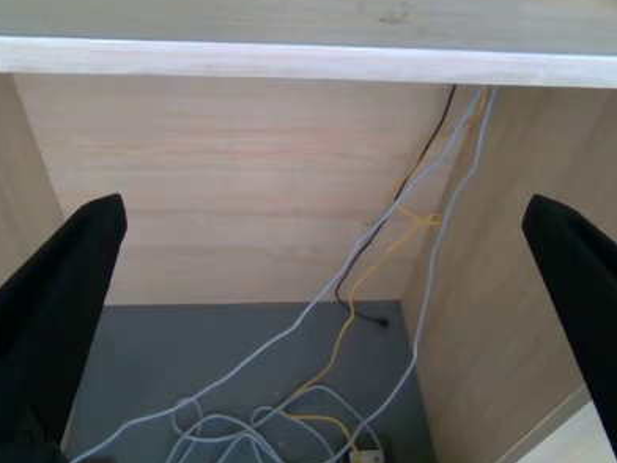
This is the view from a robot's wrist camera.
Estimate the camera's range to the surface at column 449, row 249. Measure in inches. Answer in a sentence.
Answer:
The camera sees the surface at column 449, row 249 at a depth of 38.6 inches.
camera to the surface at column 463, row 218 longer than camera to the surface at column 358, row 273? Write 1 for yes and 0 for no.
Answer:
0
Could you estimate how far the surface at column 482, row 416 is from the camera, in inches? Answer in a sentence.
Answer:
The image puts the surface at column 482, row 416 at a depth of 34.4 inches.
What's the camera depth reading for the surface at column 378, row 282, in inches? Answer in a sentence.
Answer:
Looking through the camera, the surface at column 378, row 282 is about 47.6 inches away.
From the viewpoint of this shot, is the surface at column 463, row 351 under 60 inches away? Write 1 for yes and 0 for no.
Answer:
1
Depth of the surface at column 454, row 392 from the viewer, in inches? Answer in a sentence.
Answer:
The image puts the surface at column 454, row 392 at a depth of 38.6 inches.
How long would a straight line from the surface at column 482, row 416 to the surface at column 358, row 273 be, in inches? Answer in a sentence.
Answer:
Going straight from the surface at column 482, row 416 to the surface at column 358, row 273 covers 16.2 inches.
